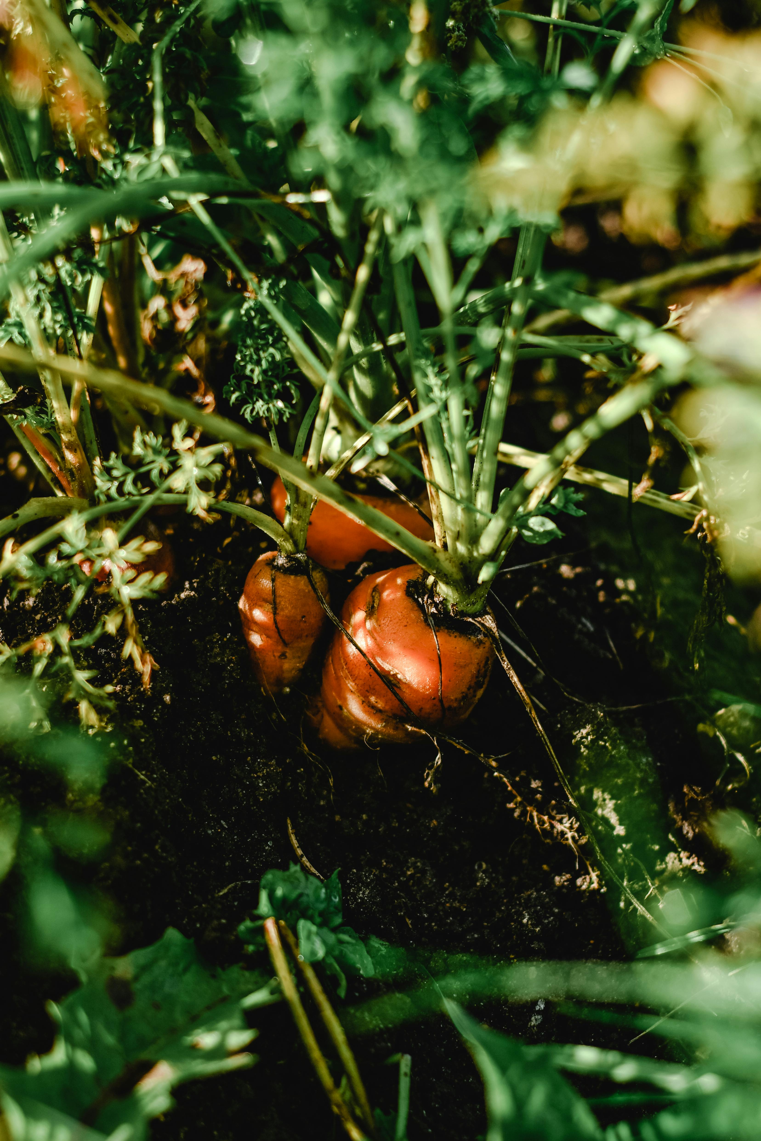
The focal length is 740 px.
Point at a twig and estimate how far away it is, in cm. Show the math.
Position in the image: (556, 763)
Edges: (480, 617), (658, 930)
Span in the image = √((658 - 480)² + (930 - 617)²) = 360 px
Real span ≈ 11.1 cm
Depth = focal length · real span / span in the image = 740 · 11.1 / 360 = 22.8 cm
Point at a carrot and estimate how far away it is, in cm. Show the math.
Position in the image: (405, 659)
Edges: (337, 746), (439, 612)
Span in the image = √((439 - 337)² + (746 - 612)²) = 168 px
Real span ≈ 5.3 cm
Depth = focal length · real span / span in the image = 740 · 5.3 / 168 = 23.3 cm
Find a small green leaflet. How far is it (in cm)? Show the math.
Position in the image: (312, 922)
Edges: (262, 876), (370, 977)
Span in the image = √((370 - 262)² + (977 - 876)²) = 148 px
Real span ≈ 3.9 cm
Depth = focal length · real span / span in the image = 740 · 3.9 / 148 = 19.5 cm
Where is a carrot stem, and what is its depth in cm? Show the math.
Position in the image: (344, 340)
Edges: (300, 525), (380, 210)
Span in the image = √((380 - 300)² + (525 - 210)²) = 325 px
Real span ≈ 7.5 cm
Depth = focal length · real span / span in the image = 740 · 7.5 / 325 = 17.1 cm
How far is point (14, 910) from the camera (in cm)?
17.9
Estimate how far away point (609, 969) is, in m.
0.23
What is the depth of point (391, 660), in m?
0.23
